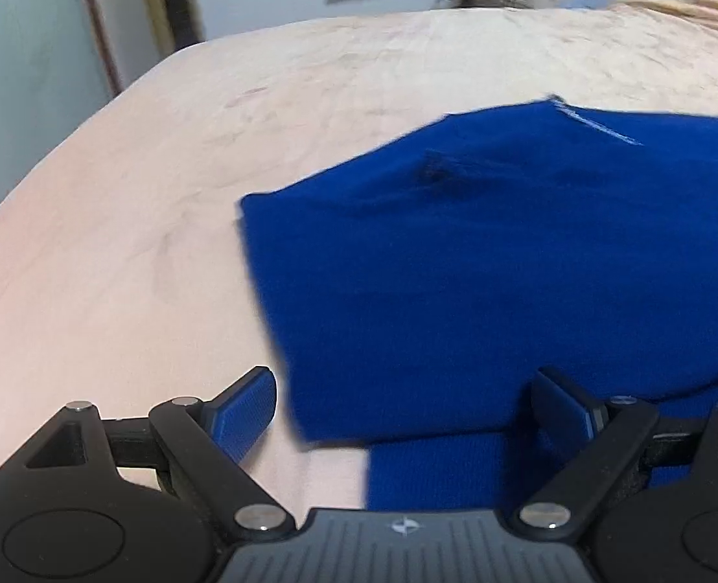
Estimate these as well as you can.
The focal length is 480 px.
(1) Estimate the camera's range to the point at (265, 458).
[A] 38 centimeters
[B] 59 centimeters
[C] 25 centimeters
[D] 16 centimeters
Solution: D
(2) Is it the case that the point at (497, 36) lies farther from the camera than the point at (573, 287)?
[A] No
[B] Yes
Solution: B
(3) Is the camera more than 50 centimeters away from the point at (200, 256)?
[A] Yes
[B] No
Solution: B
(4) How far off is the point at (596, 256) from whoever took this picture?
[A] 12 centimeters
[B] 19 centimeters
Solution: B
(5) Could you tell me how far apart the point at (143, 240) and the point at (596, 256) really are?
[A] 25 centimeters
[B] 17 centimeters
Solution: A
